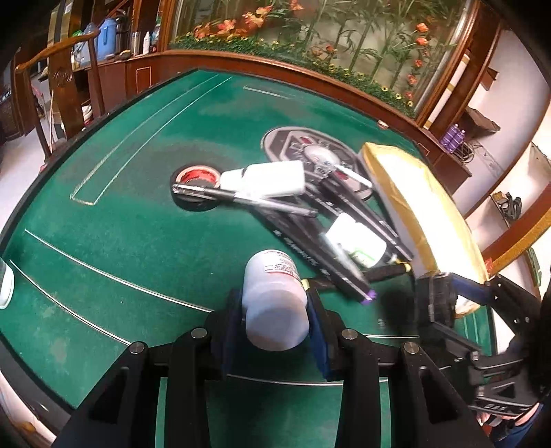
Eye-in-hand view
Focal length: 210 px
To pick up the small white bottle, how wide is it across?

1.3 in

If I drew a straight line from the green table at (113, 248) to the small white bottle at (273, 299), how long would it be?

6.2 in

Which has more distance from the camera: the green table or the tape roll?

the tape roll

